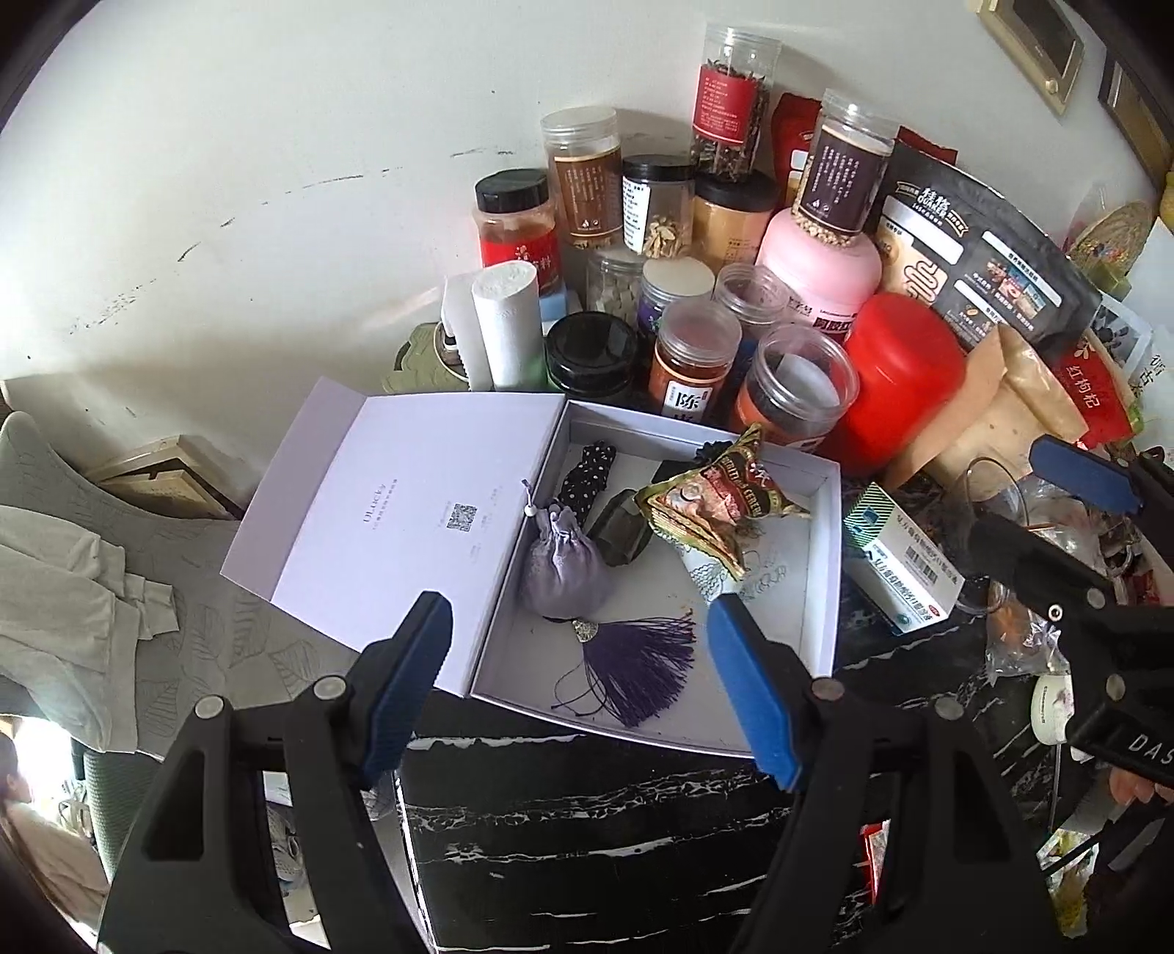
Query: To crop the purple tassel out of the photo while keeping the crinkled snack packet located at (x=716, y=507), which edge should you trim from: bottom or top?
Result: bottom
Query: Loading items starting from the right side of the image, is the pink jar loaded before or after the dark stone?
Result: before
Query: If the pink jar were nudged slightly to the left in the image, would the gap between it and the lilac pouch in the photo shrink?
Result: yes
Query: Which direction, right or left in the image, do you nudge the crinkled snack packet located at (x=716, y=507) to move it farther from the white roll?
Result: right
